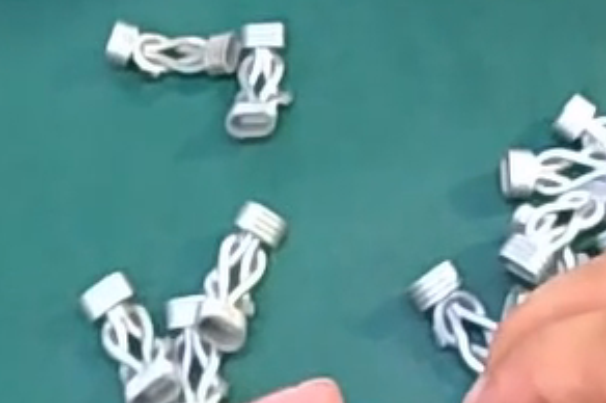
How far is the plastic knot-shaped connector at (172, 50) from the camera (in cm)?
41.1
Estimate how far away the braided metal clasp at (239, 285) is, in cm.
35.0
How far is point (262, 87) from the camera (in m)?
0.398
